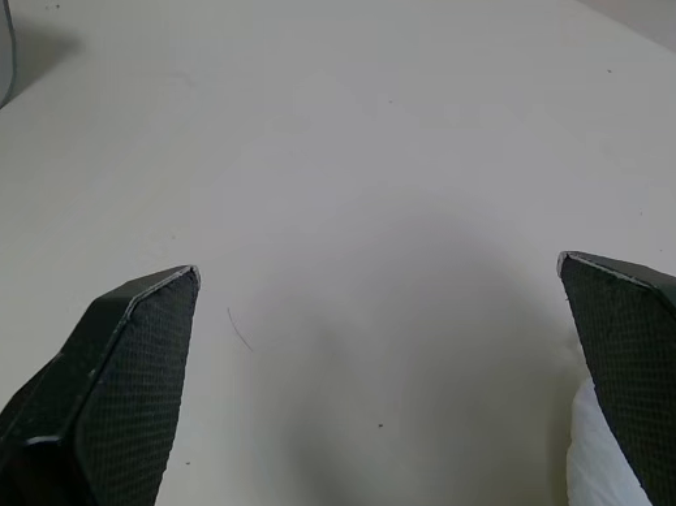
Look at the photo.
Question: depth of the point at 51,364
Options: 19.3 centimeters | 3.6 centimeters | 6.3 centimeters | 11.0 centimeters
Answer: 6.3 centimeters

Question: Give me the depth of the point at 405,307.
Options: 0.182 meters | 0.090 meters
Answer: 0.182 meters

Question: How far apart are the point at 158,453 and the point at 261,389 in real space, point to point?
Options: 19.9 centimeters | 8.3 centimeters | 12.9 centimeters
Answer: 8.3 centimeters

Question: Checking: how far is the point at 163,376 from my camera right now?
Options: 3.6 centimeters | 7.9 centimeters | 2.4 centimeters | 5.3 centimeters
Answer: 7.9 centimeters

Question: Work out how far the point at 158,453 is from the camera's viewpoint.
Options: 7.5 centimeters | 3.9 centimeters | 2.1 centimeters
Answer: 7.5 centimeters

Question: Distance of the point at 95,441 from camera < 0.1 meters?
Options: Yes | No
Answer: Yes

